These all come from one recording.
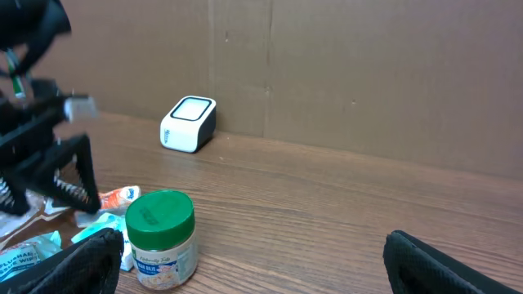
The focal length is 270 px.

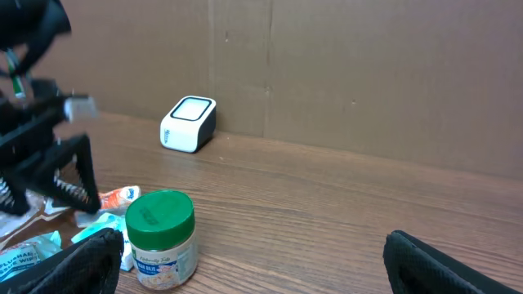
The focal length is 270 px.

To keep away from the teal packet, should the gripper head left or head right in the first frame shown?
Right

